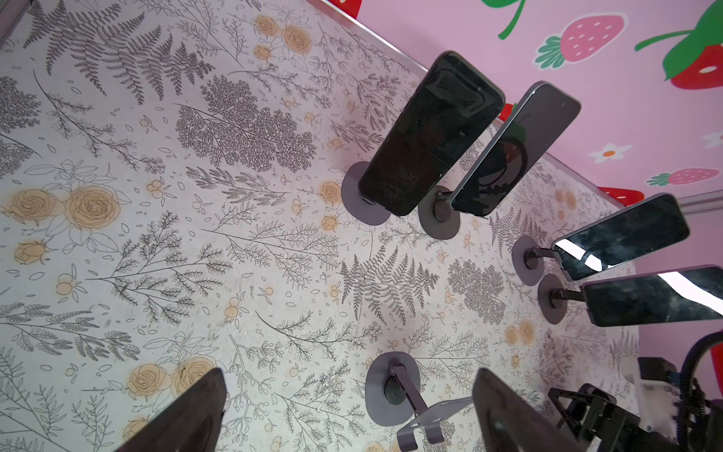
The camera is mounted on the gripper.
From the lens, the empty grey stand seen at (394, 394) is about 32.6 cm away.
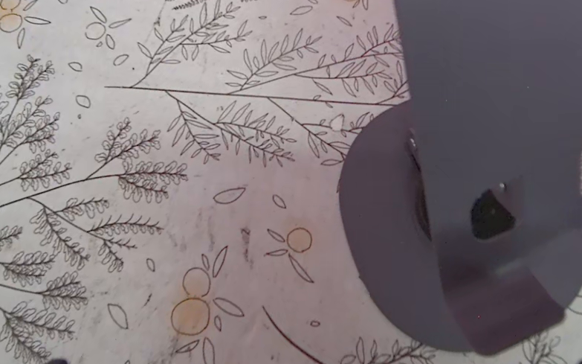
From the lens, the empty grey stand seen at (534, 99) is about 9.5 cm away.
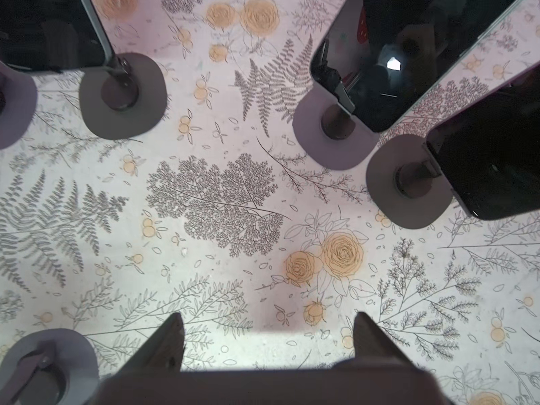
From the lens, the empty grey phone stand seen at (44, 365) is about 18.6 cm away.
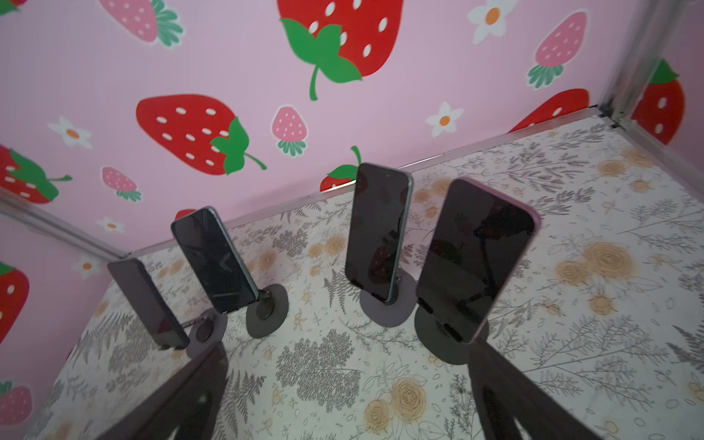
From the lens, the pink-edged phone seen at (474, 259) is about 21.1 cm away.
